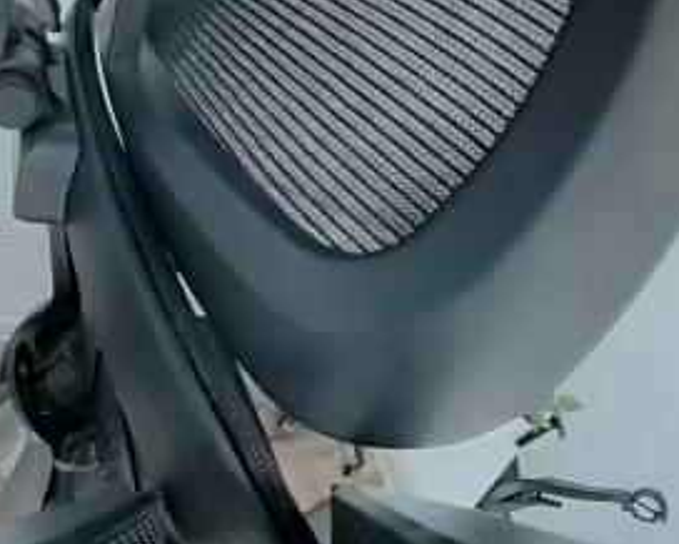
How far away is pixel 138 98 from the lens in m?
0.109

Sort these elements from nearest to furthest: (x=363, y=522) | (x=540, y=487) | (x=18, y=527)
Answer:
(x=18, y=527) → (x=363, y=522) → (x=540, y=487)

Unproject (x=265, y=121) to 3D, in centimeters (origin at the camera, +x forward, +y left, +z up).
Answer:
(10.3, 2.0, 4.3)

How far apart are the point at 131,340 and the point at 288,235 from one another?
55 millimetres

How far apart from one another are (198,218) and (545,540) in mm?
119

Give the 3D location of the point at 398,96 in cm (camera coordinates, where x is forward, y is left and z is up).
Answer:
(9.5, -1.6, 4.5)

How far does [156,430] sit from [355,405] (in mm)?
58

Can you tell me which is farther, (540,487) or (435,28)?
(540,487)

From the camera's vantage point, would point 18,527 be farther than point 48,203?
No

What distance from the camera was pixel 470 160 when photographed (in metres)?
0.091

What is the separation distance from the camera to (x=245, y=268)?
0.099 m

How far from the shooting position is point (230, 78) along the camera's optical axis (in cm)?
10.5

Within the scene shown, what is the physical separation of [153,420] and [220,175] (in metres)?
0.074

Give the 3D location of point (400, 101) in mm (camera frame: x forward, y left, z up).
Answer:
(95, -17, 44)

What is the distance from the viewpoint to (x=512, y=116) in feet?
0.278

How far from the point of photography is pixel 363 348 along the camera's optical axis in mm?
96

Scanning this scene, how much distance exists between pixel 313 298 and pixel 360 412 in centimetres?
3.5

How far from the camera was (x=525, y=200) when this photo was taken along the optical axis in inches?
3.30

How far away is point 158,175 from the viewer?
105 mm

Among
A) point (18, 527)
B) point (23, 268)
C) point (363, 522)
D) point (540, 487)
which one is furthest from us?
point (540, 487)

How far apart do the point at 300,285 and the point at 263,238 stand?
0.054ft

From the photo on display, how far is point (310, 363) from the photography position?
0.098m

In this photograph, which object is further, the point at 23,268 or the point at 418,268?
the point at 23,268
